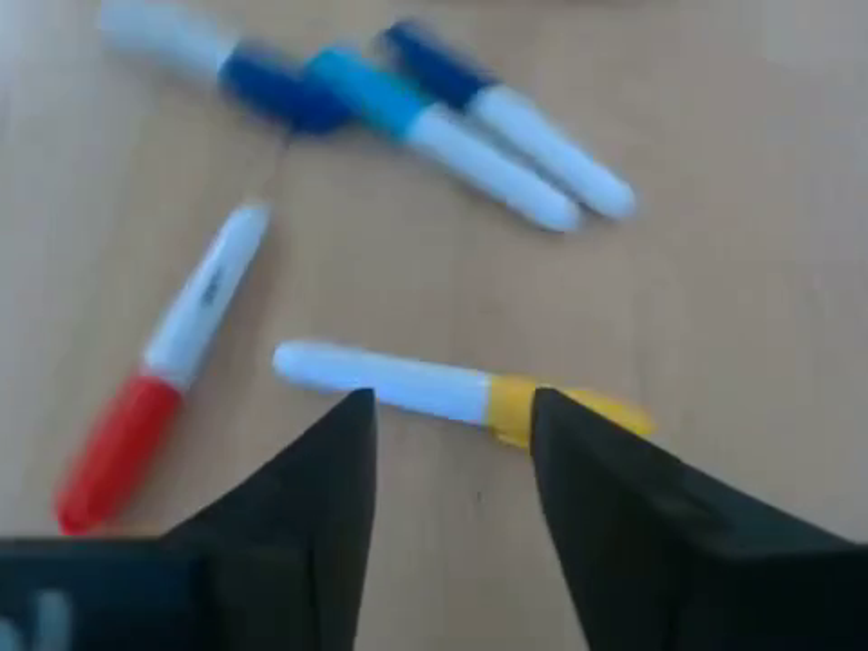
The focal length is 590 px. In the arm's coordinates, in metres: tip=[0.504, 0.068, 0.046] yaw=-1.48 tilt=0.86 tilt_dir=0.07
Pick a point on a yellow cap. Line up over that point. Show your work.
Yellow cap: pixel (512, 409)
Spot straight below the gripper: (431, 471)
Offset right in the image ~ 0.017 m
Offset up in the image ~ 0.010 m
Image right, in the arm's axes = (cos(yaw), sin(yaw)) = (cos(-1.48), sin(-1.48)) = (0.091, -0.996)
Image up, in the arm's axes = (-sin(yaw), cos(yaw)) = (0.996, 0.091)
Move = offset right * image right + offset up * image up = 0.017 * (0.091, -0.996) + 0.010 * (0.996, 0.091) = (0.012, -0.016) m
Goal = tip + move = (0.504, 0.068) + (0.012, -0.016) = (0.516, 0.052) m
Distance to move = sqrt(0.012**2 + (-0.016)**2) = 0.02000 m
Lined up before moving (within 0.02 m)? 0.02000 >= 0.02, so no
